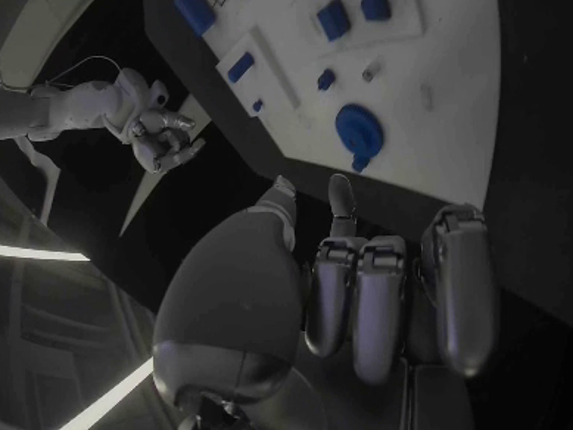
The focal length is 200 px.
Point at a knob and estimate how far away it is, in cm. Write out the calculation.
Position in the image: (358, 133)
Opposite edges: (347, 105), (372, 156)
Size in pixels = √((372 - 347)² + (156 - 105)²) = 57 px
True size ≈ 5.8 cm
Depth = focal length × true size / size in pixels = 200 × 5.8 / 57 = 20.4 cm
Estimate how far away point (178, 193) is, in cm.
120.0
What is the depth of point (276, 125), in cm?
37.5
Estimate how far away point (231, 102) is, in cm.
43.3
